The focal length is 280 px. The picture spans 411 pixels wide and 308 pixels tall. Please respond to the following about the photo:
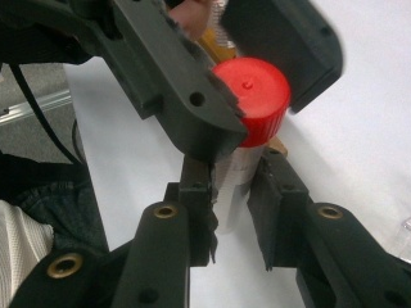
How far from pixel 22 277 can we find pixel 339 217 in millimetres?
262

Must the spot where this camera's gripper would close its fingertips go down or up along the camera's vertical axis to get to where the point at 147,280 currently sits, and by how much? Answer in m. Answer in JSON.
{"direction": "down", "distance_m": 0.017}

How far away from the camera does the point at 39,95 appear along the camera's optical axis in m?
1.264

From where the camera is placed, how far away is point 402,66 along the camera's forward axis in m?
0.313

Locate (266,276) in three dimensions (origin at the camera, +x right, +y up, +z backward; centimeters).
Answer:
(4.4, -8.8, -19.9)

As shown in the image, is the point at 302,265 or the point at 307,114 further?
the point at 307,114

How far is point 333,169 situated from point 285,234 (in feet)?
0.623

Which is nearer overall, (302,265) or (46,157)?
(302,265)

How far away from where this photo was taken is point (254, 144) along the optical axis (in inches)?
3.04

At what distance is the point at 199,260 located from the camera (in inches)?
3.24

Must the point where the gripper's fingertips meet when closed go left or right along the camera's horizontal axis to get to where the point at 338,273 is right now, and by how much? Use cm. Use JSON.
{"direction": "right", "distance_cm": 1.7}

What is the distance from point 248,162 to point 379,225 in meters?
0.186

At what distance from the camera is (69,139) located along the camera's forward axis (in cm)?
111.7

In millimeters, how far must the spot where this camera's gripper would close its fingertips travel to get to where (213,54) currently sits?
130

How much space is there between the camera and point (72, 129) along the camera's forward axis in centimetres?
114.9

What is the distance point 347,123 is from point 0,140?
1306 millimetres

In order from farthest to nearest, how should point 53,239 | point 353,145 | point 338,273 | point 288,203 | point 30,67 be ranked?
point 30,67
point 53,239
point 353,145
point 288,203
point 338,273

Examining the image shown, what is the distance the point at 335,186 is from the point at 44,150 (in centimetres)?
113.3

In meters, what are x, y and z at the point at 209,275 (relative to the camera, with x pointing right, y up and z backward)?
(0.003, -0.088, -0.203)

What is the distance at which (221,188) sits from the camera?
9.6 cm

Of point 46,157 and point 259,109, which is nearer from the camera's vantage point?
point 259,109

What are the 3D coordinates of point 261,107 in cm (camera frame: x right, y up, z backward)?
(1.4, 1.1, -6.8)

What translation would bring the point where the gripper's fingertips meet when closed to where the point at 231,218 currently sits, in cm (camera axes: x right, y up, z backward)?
(0.3, -2.1, -0.7)

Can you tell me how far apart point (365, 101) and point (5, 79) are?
1.590 m

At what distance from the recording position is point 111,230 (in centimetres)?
22.7

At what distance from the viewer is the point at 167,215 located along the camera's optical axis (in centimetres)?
7.3

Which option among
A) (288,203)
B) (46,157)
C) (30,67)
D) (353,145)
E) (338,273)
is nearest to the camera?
(338,273)
